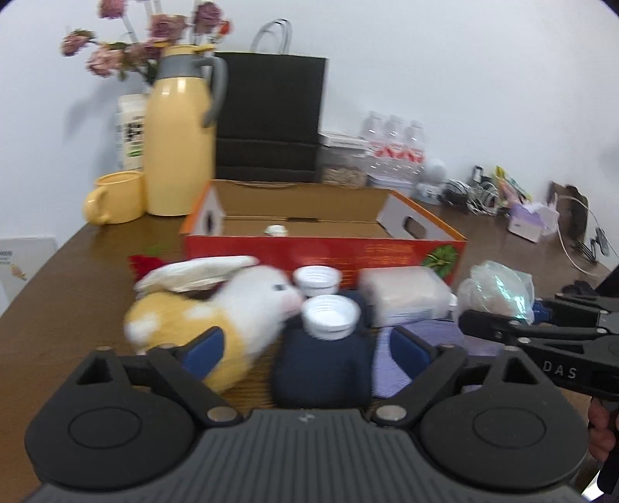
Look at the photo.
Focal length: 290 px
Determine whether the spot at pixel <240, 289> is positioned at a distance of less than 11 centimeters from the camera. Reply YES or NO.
NO
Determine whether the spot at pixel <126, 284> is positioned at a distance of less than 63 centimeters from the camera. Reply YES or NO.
YES
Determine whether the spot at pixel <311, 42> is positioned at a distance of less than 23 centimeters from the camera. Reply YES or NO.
NO
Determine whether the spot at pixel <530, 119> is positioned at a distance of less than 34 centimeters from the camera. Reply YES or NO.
NO
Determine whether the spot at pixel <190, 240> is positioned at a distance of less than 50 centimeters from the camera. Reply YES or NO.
YES
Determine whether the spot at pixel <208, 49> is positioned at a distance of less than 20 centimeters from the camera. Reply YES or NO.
NO
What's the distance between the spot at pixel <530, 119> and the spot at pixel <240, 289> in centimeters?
Looks like 114.9 centimeters.
